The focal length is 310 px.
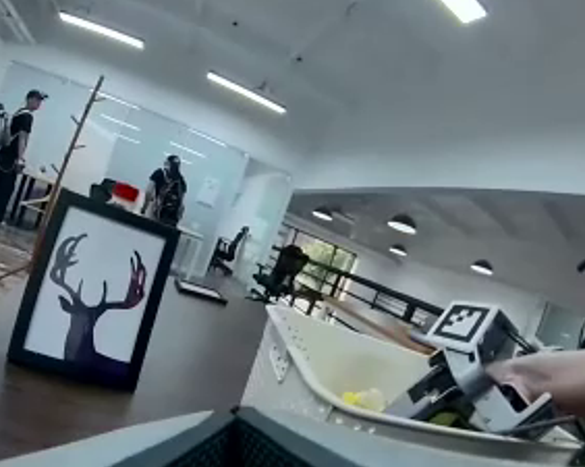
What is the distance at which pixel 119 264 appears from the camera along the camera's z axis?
12.93 inches

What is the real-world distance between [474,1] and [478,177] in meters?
1.608

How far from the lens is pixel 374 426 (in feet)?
0.608

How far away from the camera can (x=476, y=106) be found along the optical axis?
9.866 feet

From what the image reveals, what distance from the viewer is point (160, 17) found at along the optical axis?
3.796 meters

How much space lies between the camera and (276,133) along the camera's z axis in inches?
207.43

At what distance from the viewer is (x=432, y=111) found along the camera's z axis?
3.486 meters

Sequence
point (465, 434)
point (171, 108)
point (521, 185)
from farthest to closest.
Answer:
point (171, 108) → point (521, 185) → point (465, 434)

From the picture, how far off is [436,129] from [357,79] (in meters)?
1.390

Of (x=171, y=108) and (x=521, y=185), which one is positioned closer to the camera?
(x=521, y=185)

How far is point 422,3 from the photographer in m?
2.599

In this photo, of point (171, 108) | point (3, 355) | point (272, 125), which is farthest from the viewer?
point (272, 125)

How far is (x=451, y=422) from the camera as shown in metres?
0.288

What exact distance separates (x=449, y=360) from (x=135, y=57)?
5.620 m

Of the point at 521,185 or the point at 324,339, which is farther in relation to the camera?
the point at 521,185

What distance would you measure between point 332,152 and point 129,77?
3.442m

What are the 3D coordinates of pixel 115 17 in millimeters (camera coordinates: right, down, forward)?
(-2553, -3379, 3815)

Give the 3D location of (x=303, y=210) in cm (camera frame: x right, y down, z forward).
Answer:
(19.2, -38.3, 527.7)

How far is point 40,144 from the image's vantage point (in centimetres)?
365.5

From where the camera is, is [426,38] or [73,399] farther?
[426,38]

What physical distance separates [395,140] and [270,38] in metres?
2.122

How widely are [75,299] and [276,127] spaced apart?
530.6 centimetres

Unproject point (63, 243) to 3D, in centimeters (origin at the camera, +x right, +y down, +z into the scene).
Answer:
(-25.7, 0.9, 29.6)
